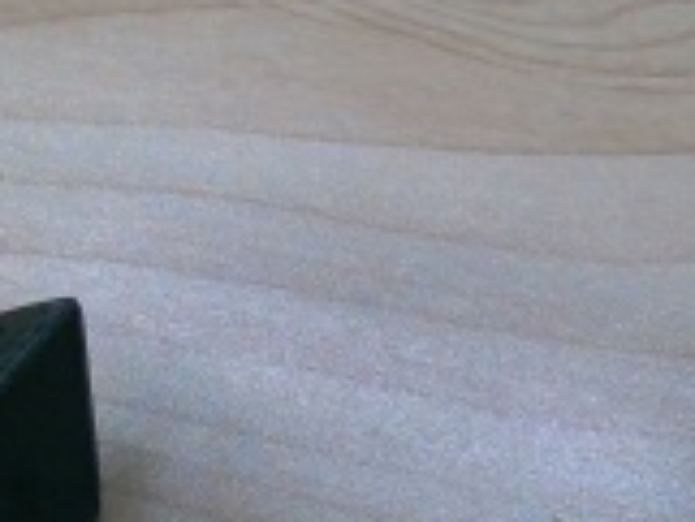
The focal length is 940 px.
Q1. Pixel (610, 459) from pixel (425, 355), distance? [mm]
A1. 24 mm.

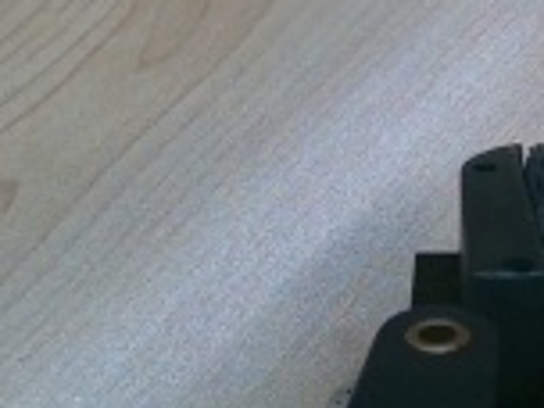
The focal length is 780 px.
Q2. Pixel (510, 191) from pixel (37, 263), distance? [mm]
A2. 78 mm.

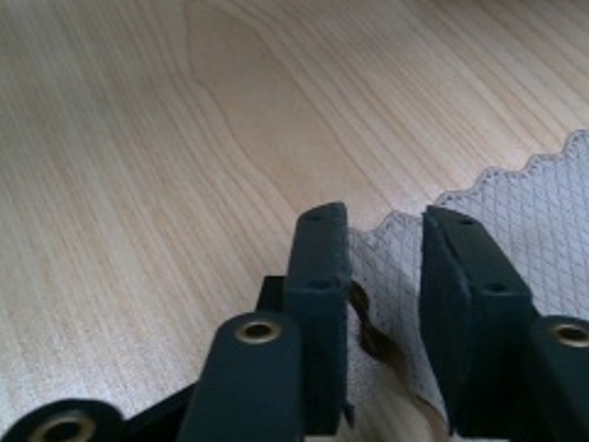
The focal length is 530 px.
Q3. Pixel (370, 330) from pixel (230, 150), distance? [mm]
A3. 56 mm.

